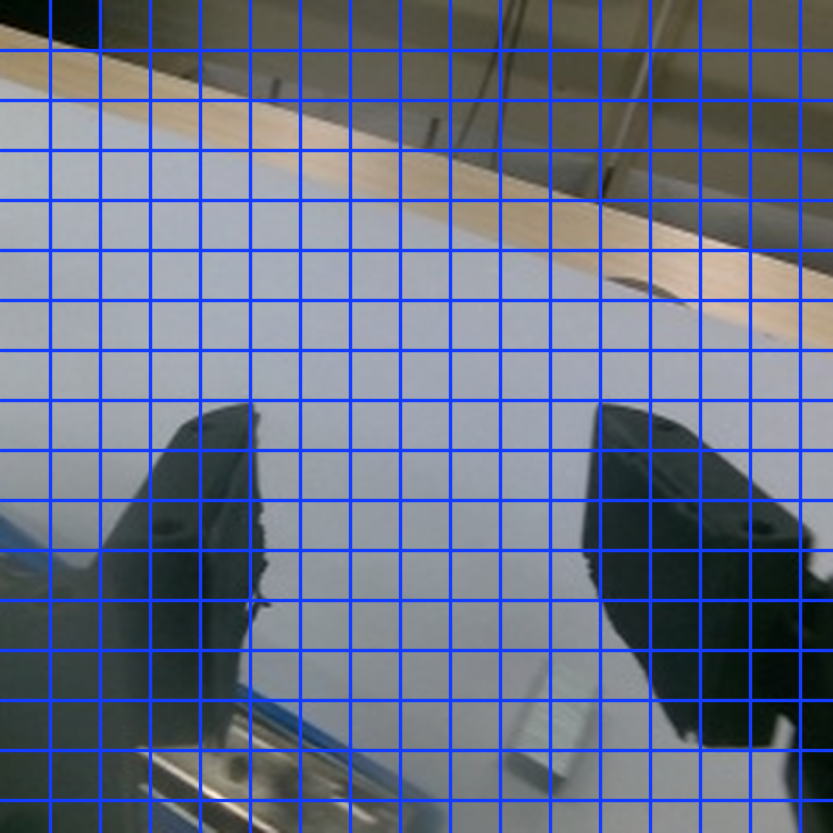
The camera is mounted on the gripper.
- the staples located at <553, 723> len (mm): 27
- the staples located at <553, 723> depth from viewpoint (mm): 165
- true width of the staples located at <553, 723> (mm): 13
